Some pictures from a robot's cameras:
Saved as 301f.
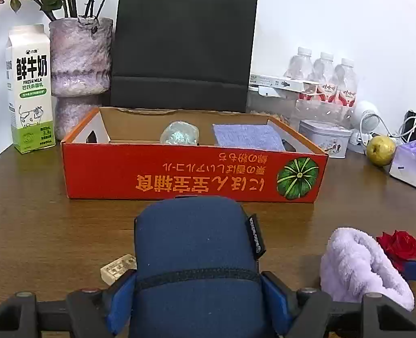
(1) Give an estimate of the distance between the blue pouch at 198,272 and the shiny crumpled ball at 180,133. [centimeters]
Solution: 36.3 centimeters
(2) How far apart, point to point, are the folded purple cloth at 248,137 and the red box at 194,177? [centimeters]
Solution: 13.7 centimeters
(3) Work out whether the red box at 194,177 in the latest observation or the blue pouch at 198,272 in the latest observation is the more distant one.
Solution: the red box
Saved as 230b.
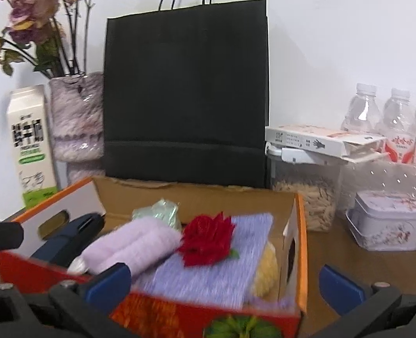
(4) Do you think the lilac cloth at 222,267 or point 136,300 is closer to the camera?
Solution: point 136,300
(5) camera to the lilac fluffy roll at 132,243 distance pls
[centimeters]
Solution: 26.3 centimeters
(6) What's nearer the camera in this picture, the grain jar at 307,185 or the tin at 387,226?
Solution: the tin
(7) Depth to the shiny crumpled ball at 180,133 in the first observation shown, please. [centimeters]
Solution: 47.2 centimeters
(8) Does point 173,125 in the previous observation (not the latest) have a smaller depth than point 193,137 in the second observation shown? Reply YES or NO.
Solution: NO
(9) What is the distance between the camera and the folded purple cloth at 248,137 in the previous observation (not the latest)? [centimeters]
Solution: 44.8 centimeters
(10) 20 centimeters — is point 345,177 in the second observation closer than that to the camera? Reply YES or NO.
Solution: NO
